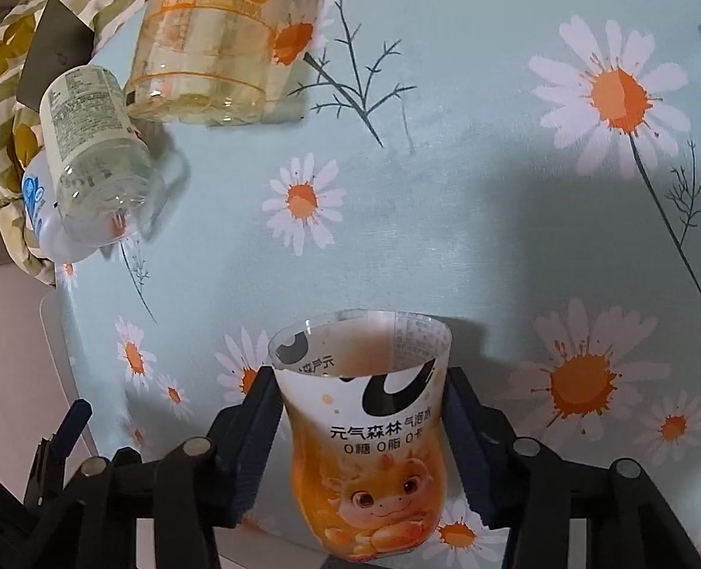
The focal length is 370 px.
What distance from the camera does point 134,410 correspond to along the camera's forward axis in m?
0.270

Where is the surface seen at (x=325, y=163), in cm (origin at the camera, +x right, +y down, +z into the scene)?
(-1.0, -4.8, 14.0)

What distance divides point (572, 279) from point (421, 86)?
0.285 ft

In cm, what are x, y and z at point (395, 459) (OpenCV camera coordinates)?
(1.3, 5.1, 9.6)

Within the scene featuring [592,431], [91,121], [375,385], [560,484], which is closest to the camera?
[560,484]

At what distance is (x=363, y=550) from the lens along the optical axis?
3.86 inches

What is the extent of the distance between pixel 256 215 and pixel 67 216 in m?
0.119

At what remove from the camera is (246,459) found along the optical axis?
0.080 meters

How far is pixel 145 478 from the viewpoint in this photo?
6.9 cm

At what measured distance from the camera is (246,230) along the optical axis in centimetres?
16.5

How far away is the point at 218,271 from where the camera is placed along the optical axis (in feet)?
0.588

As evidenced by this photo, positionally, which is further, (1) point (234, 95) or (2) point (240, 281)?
(2) point (240, 281)

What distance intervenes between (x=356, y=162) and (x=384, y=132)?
16 mm

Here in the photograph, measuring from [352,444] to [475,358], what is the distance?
0.061m

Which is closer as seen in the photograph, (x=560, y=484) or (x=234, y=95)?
(x=560, y=484)

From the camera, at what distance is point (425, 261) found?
131mm

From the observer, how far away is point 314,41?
0.424 ft

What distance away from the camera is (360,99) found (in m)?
0.127

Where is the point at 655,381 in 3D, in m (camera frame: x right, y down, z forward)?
(0.115, 0.037, 0.098)

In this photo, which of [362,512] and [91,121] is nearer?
[362,512]

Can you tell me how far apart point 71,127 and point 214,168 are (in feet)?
0.301

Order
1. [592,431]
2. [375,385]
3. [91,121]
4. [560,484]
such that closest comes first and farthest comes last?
[560,484]
[375,385]
[592,431]
[91,121]
